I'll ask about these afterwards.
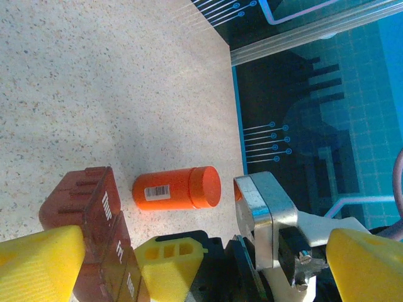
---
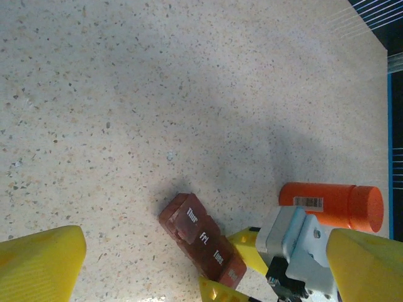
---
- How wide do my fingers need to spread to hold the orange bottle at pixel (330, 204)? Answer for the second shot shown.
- Roughly 4.9 cm.
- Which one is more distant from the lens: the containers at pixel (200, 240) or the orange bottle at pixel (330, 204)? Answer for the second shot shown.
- The orange bottle is the more distant one.
